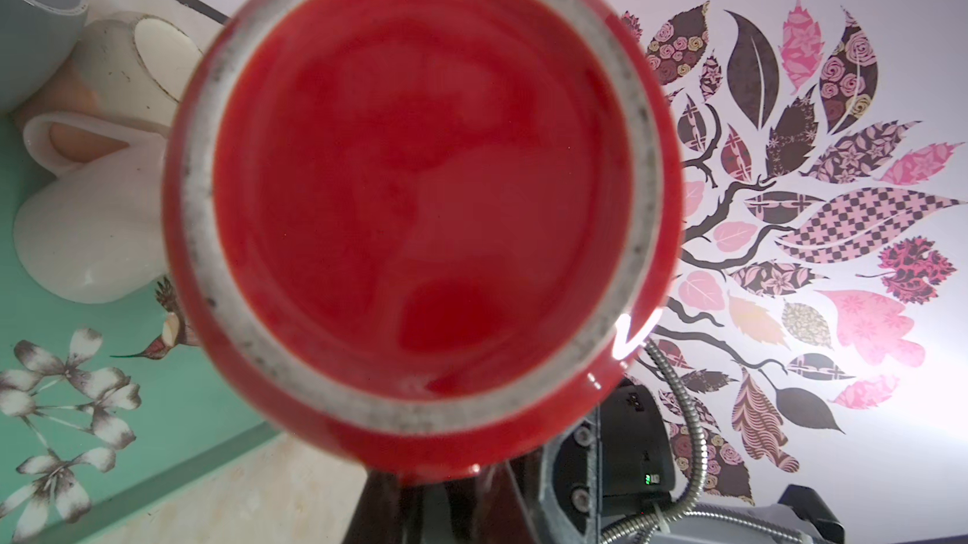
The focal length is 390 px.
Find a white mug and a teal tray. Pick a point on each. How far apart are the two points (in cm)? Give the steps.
White mug: pixel (90, 253), depth: about 22.9 cm
Teal tray: pixel (28, 436), depth: about 21.2 cm
Gap in the image plane: about 9.4 cm
Depth gap = 22.9 - 21.2 = 1.7 cm
Distance = sqrt(gap in the image plane^2 + depth gap^2) = sqrt(9.4^2 + 1.7^2) = 9.6 cm
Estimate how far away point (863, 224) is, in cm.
54.9
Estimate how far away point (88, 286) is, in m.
0.242
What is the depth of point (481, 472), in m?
0.074
